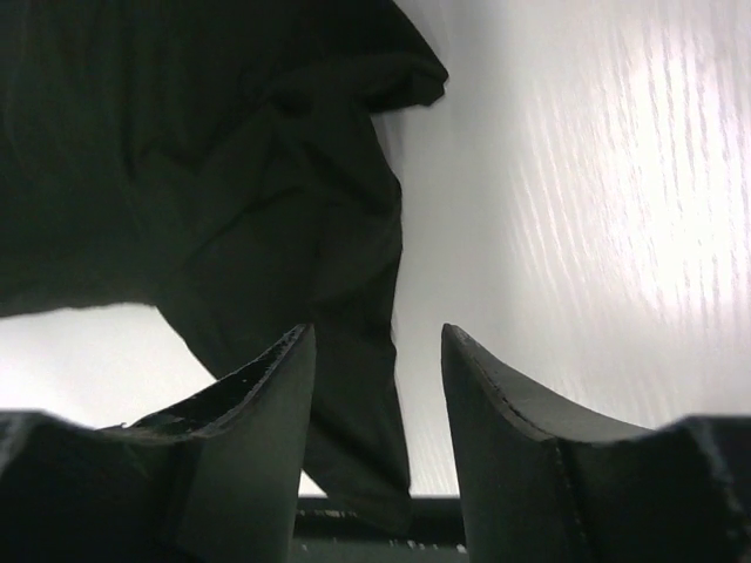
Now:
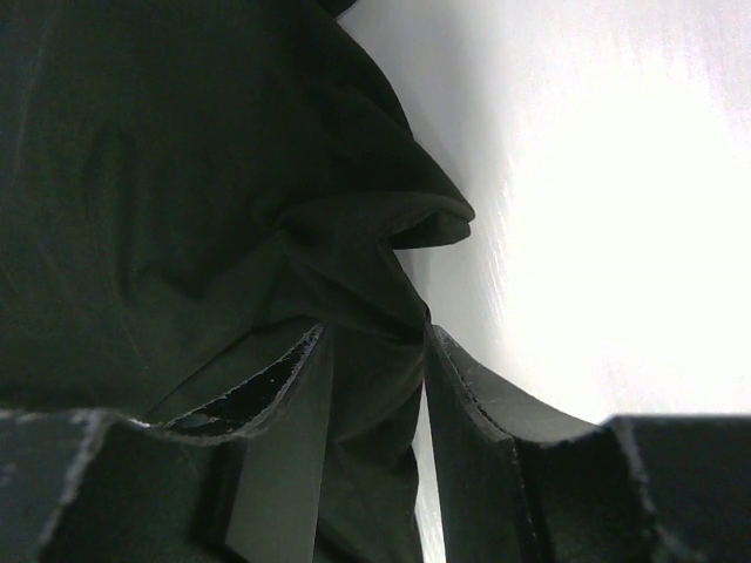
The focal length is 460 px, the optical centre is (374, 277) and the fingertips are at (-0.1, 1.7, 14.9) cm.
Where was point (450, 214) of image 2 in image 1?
[422, 73]
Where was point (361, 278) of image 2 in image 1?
[343, 145]
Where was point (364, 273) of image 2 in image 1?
[346, 141]
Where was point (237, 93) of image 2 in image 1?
out of view
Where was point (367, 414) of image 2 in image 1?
[339, 280]
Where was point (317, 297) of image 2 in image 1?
[303, 172]
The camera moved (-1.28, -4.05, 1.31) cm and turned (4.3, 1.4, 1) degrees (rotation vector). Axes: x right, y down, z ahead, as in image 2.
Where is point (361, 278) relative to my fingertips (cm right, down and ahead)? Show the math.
Same point in image 1: (343, 145)
Lens distortion: small
With the camera's turn undone = (343, 145) rotated by (-4.3, -1.4, -1) degrees = (330, 182)
Shift in y = 182 - 278 = -96 px
Pixels from centre = 182 - 277 = -95 px
Depth = (focal length · move down - pixels from centre · move ahead) / shift = (460 · (-4.05) - (-95) · 1.31) / (-96) = (-1863 - (-124.45)) / (-96) = -1738.55 / (-96) = 18.1 cm
Right of the camera = (x - centre x) · depth / focal length = (361 - 374) · 18.1 / 460 = -0.5 cm
Down from the camera = (y - centre y) · depth / focal length = (278 - 277) · 18.1 / 460 = 0.0 cm
Offset = (right, down, depth) - fingertips = (-0.5, 0.0, 18.1) - (-0.1, 1.7, 14.9) = (-0.4, -1.7, 3.2) cm
Between the fingers? no
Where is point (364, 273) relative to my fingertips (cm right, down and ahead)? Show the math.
Same point in image 1: (346, 141)
Lens distortion: small
With the camera's turn undone = (346, 141) rotated by (-4.3, -1.4, -1) degrees = (333, 178)
Shift in y = 178 - 273 = -95 px
Pixels from centre = 178 - 277 = -99 px
Depth = (focal length · move down - pixels from centre · move ahead) / shift = (460 · (-4.05) - (-99) · 1.31) / (-95) = (-1863 - (-129.69)) / (-95) = -1733.31 / (-95) = 18.2 cm
Right of the camera = (x - centre x) · depth / focal length = (364 - 374) · 18.2 / 460 = -0.4 cm
Down from the camera = (y - centre y) · depth / focal length = (273 - 277) · 18.2 / 460 = -0.2 cm
Offset = (right, down, depth) - fingertips = (-0.4, -0.2, 18.2) - (-0.1, 1.7, 14.9) = (-0.3, -1.9, 3.3) cm
Between the fingers? no
